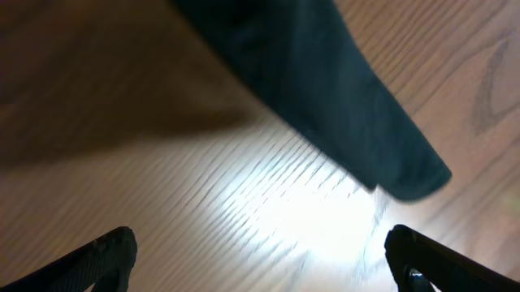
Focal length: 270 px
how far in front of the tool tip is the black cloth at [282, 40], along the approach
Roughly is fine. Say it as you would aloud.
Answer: Eight centimetres
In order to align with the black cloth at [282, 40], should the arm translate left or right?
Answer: Right
